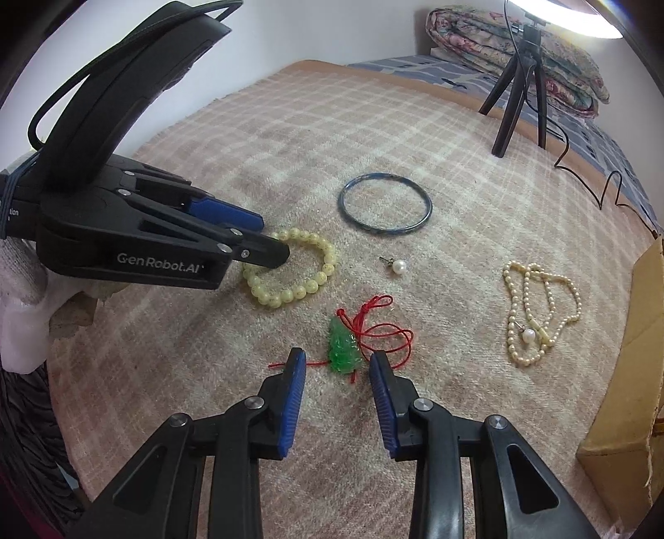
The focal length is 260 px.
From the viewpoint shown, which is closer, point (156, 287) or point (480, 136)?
point (156, 287)

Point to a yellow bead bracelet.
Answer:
(299, 292)

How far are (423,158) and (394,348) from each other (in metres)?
0.184

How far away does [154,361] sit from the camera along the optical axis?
0.440 feet

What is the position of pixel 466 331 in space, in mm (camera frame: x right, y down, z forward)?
(75, 24, 130)

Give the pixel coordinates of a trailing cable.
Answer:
[605,190]

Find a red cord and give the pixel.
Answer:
[360,322]

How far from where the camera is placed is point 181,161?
0.802 ft

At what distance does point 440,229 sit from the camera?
166mm

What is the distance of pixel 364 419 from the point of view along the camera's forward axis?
11.4cm

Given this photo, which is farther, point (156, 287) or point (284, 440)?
point (156, 287)

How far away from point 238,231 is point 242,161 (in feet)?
0.486

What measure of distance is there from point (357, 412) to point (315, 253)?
0.323ft

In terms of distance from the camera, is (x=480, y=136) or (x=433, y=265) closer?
(x=433, y=265)

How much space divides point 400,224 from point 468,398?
0.119 metres

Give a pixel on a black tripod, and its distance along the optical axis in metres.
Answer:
[510,103], 0.189 metres

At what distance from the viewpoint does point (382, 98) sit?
297 mm

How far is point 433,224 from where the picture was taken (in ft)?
0.553

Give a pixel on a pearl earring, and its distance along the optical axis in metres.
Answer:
(399,265), 0.149 metres

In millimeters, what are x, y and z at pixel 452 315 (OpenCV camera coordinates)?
(68, 15, 135)

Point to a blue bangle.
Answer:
(385, 230)

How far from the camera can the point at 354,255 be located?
0.159 m

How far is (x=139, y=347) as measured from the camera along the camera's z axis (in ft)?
0.457
